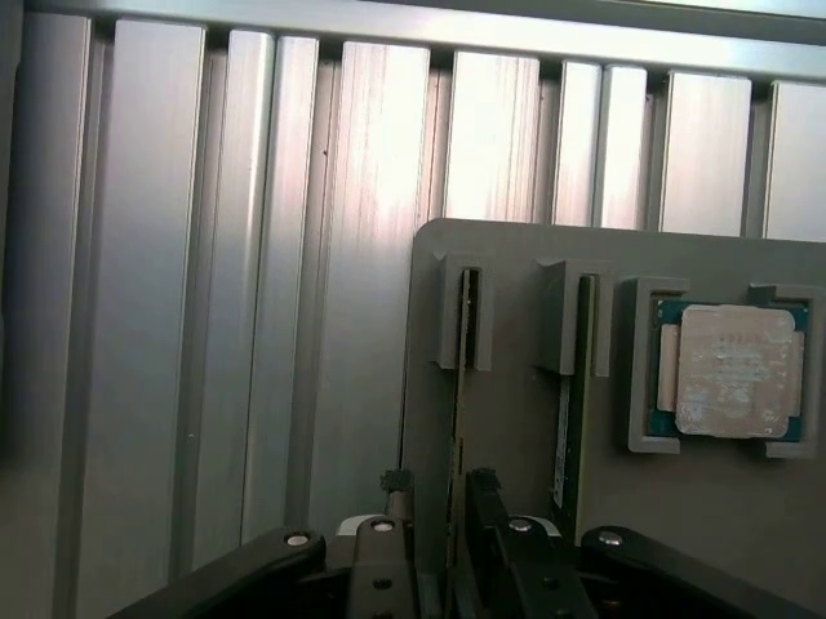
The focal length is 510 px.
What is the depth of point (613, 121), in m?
0.184
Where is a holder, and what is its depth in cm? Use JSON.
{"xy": [510, 414], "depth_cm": 17.5}
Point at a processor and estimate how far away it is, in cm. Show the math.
Location: (731, 372)
Edges: (652, 367), (800, 373)
Span in pixels = √((800 - 652)² + (373 - 367)²) = 148 px
Real span ≈ 5.0 cm
Distance from the camera = focal length · real span / span in pixels = 510 · 5.0 / 148 = 17.2 cm
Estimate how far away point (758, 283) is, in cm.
17.9
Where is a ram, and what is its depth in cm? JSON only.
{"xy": [458, 387], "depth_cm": 15.4}
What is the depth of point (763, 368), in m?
0.165
